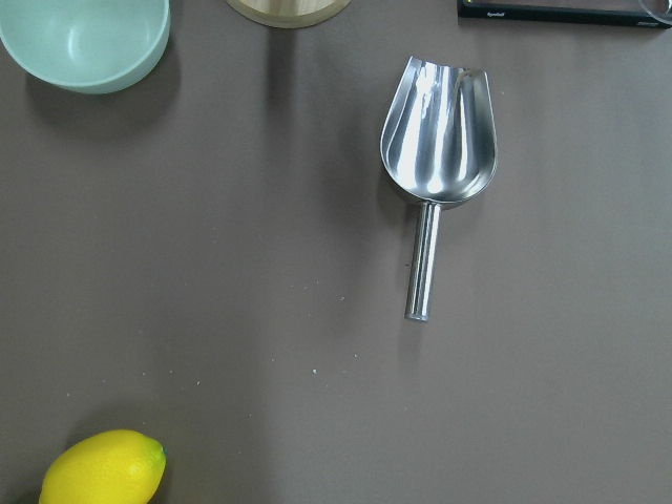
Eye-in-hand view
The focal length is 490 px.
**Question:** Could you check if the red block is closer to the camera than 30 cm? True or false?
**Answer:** I can't find the red block in this picture.

**Question:** Distance of the metal scoop from the lens?
**Answer:** approximately 41.4 cm

**Question:** What's the as-the-crow-flies distance from point (x=132, y=350) to point (x=407, y=322)?
**Answer:** approximately 23.4 cm

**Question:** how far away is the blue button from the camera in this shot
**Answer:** I can't tell, because I don't see any blue button.

